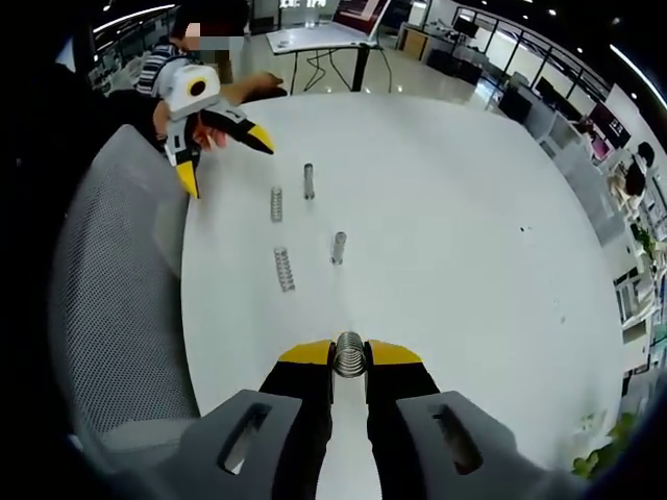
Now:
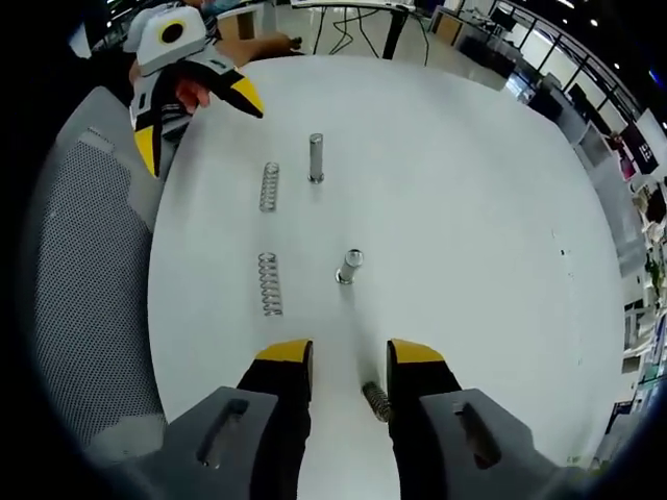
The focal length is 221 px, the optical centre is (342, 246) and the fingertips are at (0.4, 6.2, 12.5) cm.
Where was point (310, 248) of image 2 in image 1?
[310, 244]
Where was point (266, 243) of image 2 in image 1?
[278, 243]
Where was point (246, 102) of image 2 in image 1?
[260, 144]
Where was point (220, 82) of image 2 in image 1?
[237, 129]
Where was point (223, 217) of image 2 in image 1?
[243, 228]
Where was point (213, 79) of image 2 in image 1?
[231, 126]
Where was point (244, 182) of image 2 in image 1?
[257, 202]
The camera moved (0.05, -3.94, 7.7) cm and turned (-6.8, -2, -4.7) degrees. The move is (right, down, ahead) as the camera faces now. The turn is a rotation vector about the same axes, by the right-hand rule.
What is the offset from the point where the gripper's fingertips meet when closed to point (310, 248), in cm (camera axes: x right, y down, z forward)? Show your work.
Match in image 1: (310, 244)
Lens distortion: small
Without the rotation = (310, 244) rotated by (6.8, 2, 4.7) degrees = (319, 215)
Parallax in y = 215 - 248 = -33 px
Pixels from centre = 215 - 246 = -31 px
Depth = (focal length * move down - pixels from centre * move ahead) / parallax = (221 * (-3.94) - (-31) * 7.7) / (-33) = (-870.74 - (-238.7)) / (-33) = -632.04 / (-33) = 19.2 cm
Right of the camera = (x - centre x) * depth / focal length = (310 - 342) * 19.2 / 221 = -2.8 cm
Down from the camera = (y - centre y) * depth / focal length = (248 - 246) * 19.2 / 221 = 0.2 cm
Offset = (right, down, depth) - fingertips = (-2.8, 0.2, 19.2) - (0.4, 6.2, 12.5) = (-3.2, -6.0, 6.7) cm
Between the fingers? no
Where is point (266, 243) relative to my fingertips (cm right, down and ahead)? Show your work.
Match in image 1: (278, 243)
Lens distortion: small
Without the rotation = (278, 243) rotated by (6.8, 2, 4.7) degrees = (287, 212)
Parallax in y = 212 - 243 = -31 px
Pixels from centre = 212 - 246 = -34 px
Depth = (focal length * move down - pixels from centre * move ahead) / parallax = (221 * (-3.94) - (-34) * 7.7) / (-31) = (-870.74 - (-261.8)) / (-31) = -608.94 / (-31) = 19.6 cm
Right of the camera ≈ -7.0 cm
Down from the camera ≈ -0.3 cm
Offset = (right, down, depth) - fingertips = (-7.0, -0.3, 19.6) - (0.4, 6.2, 12.5) = (-7.4, -6.5, 7.1) cm
Between the fingers? no
